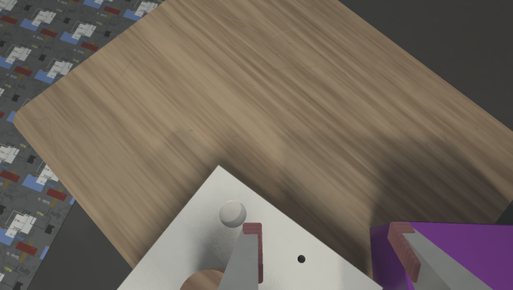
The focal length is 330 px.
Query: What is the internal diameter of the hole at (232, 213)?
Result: approx. 21mm
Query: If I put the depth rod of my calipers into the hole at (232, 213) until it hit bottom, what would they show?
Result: approx. 4mm
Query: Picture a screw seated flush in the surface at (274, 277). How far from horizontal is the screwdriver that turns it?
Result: approx. 90 degrees
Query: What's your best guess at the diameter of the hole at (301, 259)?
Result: approx. 6mm
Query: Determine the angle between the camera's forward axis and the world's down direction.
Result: approx. 18 degrees
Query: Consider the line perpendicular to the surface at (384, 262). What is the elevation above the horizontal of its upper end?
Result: approx. 0 degrees
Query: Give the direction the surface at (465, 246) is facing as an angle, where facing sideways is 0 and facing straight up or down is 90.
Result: approx. 90 degrees
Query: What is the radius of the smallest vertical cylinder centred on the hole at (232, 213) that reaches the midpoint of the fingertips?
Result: approx. 51mm
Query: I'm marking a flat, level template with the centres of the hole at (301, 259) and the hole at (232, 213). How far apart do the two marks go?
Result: approx. 60mm
